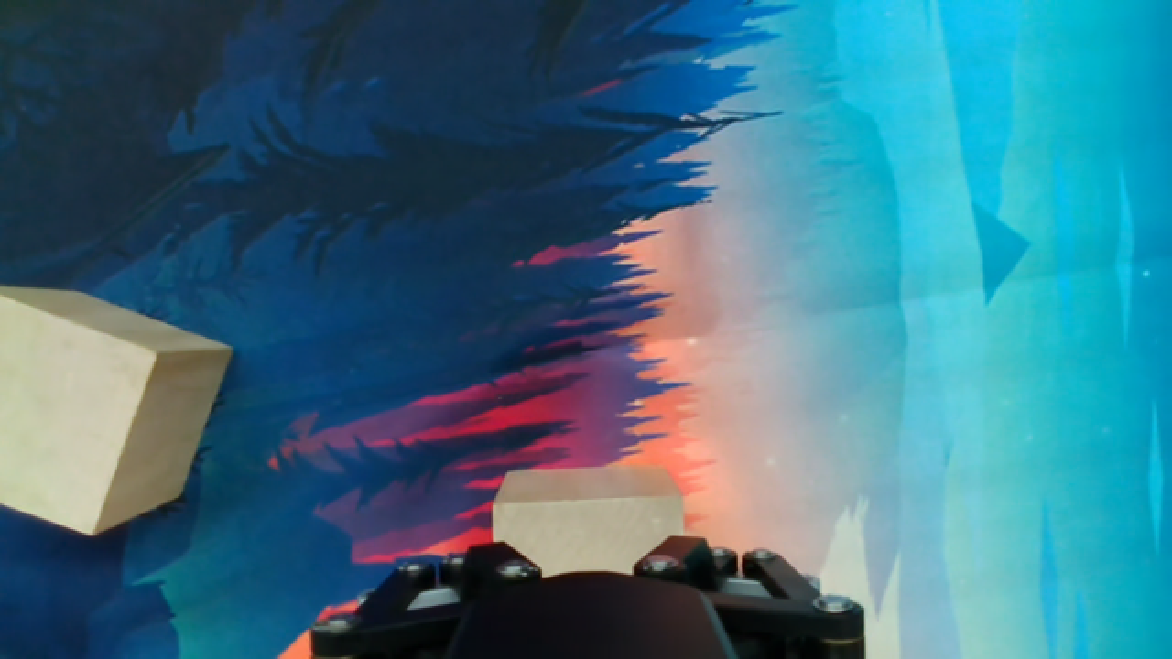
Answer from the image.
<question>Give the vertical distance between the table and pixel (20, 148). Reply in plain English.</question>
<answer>Its height is 0.0 centimeters.</answer>
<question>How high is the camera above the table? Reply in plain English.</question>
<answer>The camera is at 31.2 centimeters.</answer>
